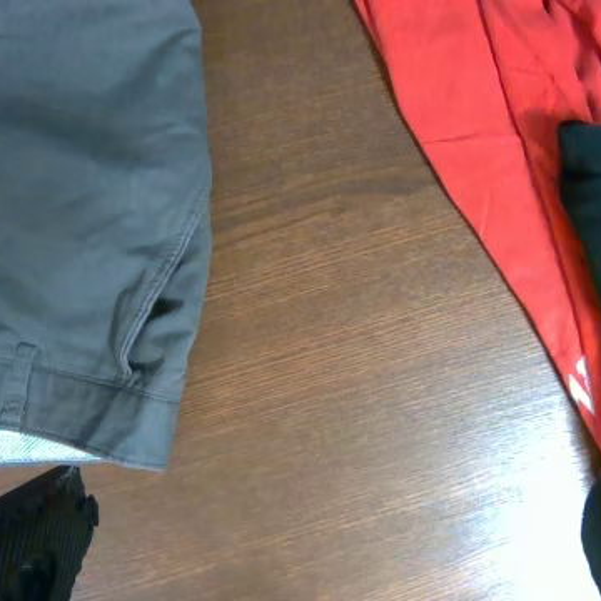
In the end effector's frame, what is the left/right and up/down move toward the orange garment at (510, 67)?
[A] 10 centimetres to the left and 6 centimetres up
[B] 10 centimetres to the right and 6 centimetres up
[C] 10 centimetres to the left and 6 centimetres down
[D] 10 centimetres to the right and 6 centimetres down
B
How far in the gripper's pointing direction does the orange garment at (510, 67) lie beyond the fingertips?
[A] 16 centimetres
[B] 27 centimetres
B
